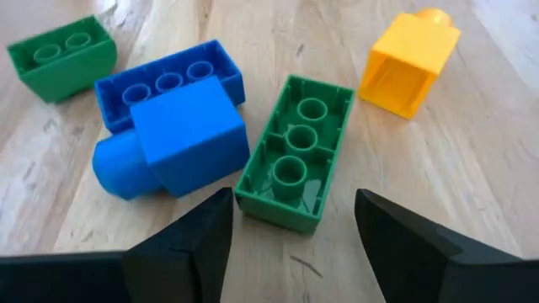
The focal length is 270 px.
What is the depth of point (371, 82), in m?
0.136
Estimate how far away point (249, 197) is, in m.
0.095
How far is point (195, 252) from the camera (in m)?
0.063
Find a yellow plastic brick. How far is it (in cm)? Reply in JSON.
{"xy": [410, 51], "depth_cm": 12.0}
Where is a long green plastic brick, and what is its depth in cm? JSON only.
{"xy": [287, 141], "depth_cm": 10.6}
